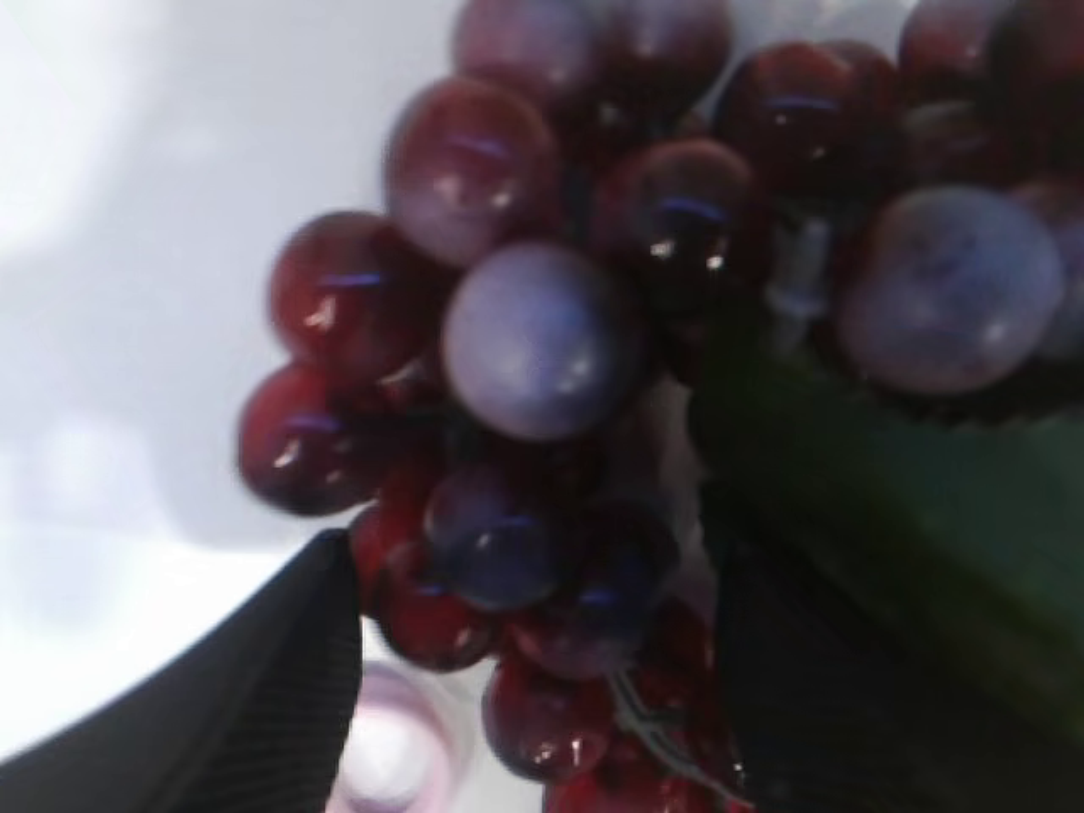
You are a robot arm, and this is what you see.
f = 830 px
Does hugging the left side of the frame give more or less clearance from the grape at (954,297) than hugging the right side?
more
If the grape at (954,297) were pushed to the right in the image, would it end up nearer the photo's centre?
no
